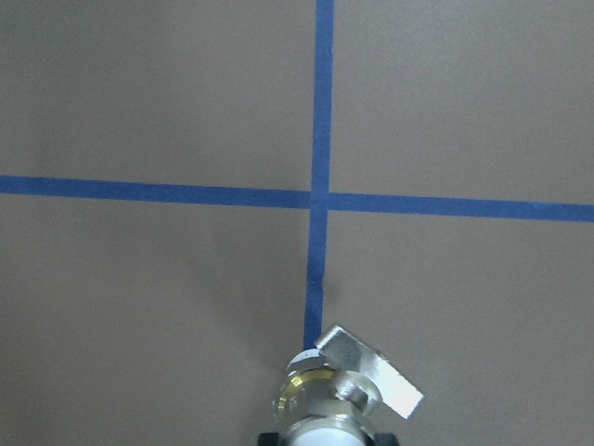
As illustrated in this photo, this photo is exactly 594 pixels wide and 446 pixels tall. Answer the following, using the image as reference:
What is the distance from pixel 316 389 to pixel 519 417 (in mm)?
145

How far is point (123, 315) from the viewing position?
0.802 feet

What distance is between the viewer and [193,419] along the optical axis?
24.6 cm

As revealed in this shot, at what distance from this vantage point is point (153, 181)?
0.798 feet

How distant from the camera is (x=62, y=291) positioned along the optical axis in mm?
244

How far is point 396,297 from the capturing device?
24.7cm

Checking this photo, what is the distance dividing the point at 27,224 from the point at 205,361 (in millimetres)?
127

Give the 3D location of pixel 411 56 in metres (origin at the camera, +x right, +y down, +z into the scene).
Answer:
(0.065, -0.095, 0.244)

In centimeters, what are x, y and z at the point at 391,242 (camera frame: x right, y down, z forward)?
(5.4, 1.0, 24.6)

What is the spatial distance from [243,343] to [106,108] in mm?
154

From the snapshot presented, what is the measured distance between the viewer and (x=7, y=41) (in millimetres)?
240

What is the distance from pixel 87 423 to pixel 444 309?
0.214 metres

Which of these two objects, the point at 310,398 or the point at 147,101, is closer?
the point at 310,398

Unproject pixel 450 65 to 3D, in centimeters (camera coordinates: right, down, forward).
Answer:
(8.7, -9.0, 24.4)

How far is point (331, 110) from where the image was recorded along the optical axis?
24.4 centimetres

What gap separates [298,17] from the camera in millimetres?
242

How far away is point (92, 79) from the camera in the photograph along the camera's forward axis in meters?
0.241

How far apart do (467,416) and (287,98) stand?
0.210 meters

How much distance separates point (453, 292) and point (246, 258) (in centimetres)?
12.0

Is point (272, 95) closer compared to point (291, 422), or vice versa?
point (291, 422)

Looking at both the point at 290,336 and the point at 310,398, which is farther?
the point at 290,336
